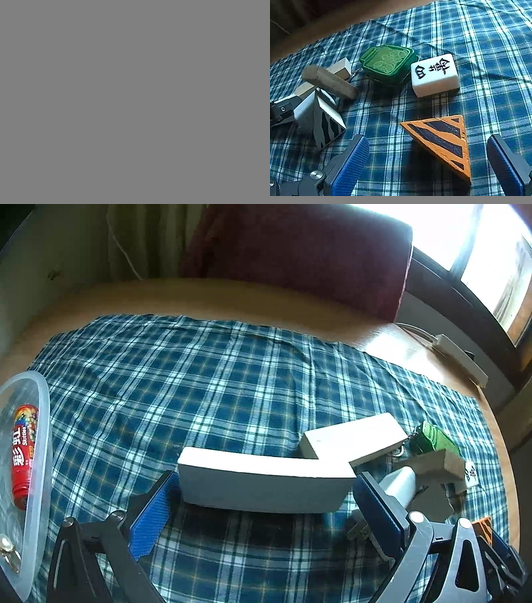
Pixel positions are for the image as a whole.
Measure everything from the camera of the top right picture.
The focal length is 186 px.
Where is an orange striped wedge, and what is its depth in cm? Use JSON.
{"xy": [442, 143], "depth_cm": 10.6}
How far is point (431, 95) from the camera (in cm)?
16.6
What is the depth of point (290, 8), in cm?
58.2
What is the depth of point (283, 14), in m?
0.582
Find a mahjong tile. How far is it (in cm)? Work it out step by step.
Position in the image: (435, 75)
Edge pixels: (411, 81), (456, 70)
Size in the image = sqrt((456 - 411)**2 + (81 - 70)**2) = 46 px
Real size ~ 3.9 cm
Depth = focal length * real size / size in the image = 186 * 3.9 / 46 = 15.8 cm
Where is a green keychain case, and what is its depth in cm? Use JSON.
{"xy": [388, 64], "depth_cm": 17.5}
